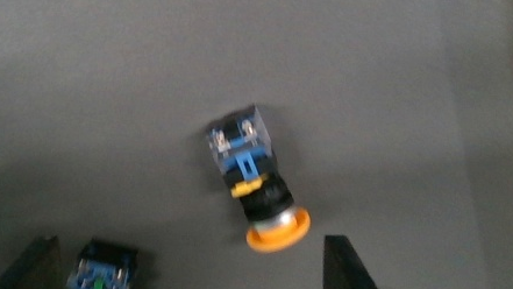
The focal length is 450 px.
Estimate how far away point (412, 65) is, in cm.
26.3
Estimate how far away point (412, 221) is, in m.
0.278
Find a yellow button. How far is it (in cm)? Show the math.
Location: (261, 202)
Endpoints: (230, 114), (286, 247)
Span in the image = √((286 − 230)² + (247 − 114)²) = 144 px
True span ≈ 8.0 cm
Depth = focal length × true span / span in the image = 450 × 8.0 / 144 = 25.0 cm
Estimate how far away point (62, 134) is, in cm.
28.7
